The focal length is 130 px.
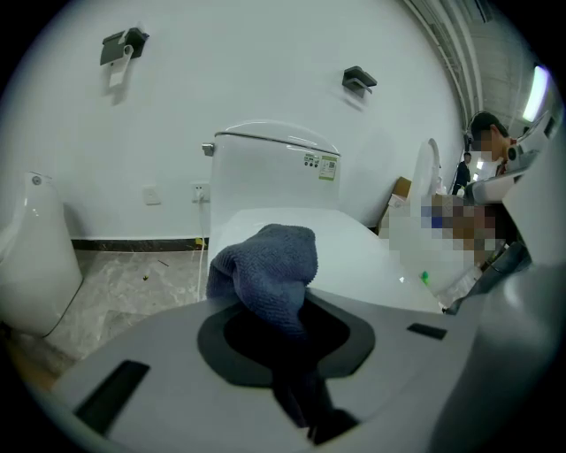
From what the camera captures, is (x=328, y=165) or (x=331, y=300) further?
(x=328, y=165)

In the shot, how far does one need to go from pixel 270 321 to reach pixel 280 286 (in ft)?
0.072

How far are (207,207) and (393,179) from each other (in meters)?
1.445

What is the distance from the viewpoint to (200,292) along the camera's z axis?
0.534 metres

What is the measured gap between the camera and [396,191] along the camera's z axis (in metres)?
1.002

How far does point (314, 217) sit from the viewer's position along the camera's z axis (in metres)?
0.299

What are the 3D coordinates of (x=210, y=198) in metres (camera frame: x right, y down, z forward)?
(-0.176, -0.063, 0.299)

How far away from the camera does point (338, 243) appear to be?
0.240 metres

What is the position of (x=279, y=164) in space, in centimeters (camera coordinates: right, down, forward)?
(-1.1, -15.8, 33.1)

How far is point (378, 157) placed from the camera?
31.26 inches

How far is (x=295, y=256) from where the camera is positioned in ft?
0.292

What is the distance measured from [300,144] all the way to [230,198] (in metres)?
0.235

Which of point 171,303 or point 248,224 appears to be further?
point 171,303

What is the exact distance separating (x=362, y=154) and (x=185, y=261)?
125.8 centimetres

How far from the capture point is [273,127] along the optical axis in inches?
11.43

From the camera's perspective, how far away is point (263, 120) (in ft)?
0.914

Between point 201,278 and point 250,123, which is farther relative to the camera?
point 201,278

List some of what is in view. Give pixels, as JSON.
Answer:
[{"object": "white wall", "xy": [266, 63]}, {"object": "urinal", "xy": [35, 257]}]
